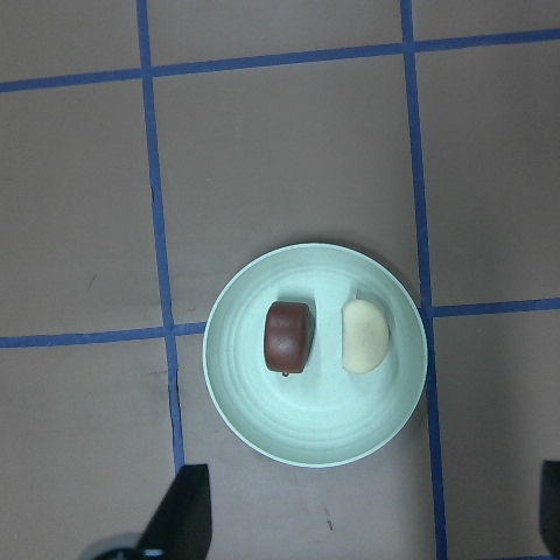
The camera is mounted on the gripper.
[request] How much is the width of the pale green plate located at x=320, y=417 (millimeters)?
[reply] 200 millimeters
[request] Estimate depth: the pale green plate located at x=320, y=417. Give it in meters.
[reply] 0.508 meters
